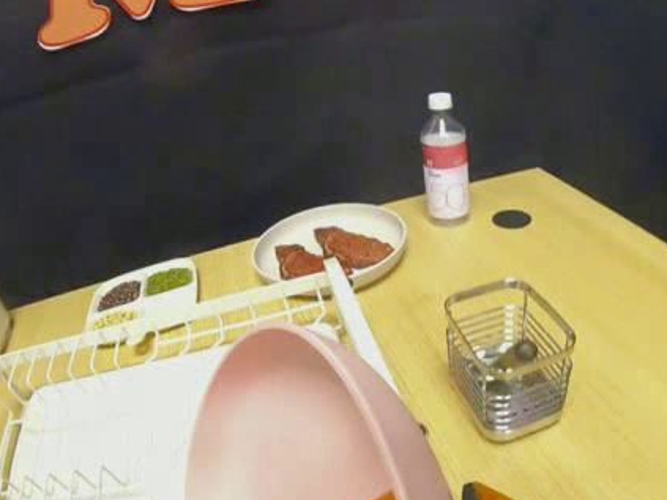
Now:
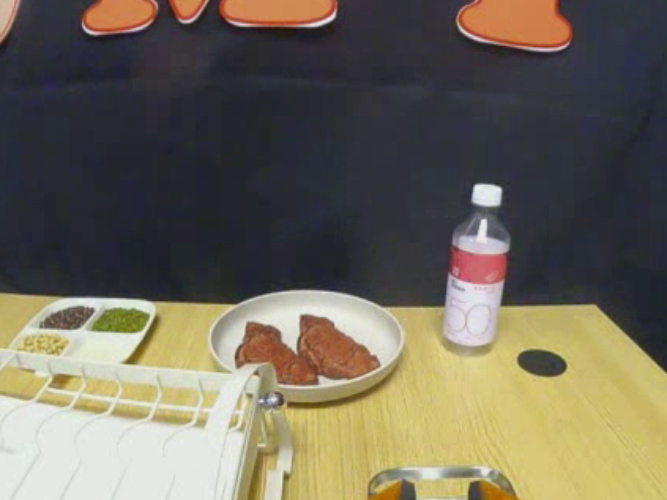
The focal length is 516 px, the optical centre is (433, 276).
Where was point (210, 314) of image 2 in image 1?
[239, 251]
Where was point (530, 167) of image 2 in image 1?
[464, 72]
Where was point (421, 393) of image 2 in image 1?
[430, 261]
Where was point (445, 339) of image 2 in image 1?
[432, 218]
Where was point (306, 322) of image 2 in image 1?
[321, 233]
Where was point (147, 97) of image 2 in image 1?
[121, 87]
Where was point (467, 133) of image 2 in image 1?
[405, 55]
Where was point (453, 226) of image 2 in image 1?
[417, 129]
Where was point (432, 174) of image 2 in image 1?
[384, 94]
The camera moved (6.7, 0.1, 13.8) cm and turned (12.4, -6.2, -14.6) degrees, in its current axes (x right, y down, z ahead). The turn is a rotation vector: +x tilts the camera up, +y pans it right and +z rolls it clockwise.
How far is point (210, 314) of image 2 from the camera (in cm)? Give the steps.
Match in image 1: (239, 251)
Lens distortion: too large to triangulate
Estimated depth ≈ 56.3 cm
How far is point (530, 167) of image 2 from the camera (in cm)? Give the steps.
Match in image 1: (464, 72)
Lens distortion: too large to triangulate
Estimated depth ≈ 66.2 cm
